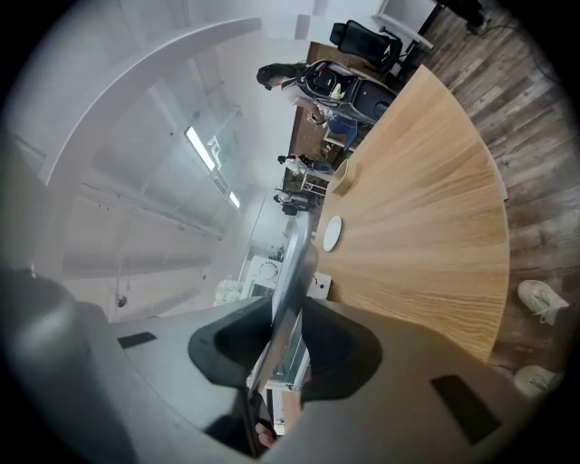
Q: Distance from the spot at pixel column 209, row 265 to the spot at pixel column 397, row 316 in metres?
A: 6.60
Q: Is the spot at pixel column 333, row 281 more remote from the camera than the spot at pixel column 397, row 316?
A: Yes
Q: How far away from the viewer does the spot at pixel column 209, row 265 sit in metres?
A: 5.45
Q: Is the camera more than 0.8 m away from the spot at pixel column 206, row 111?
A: Yes
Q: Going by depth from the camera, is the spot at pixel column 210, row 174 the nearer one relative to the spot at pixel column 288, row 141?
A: Yes
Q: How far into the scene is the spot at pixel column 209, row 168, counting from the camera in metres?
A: 2.62
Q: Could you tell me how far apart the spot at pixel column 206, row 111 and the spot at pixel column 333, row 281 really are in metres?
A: 3.60
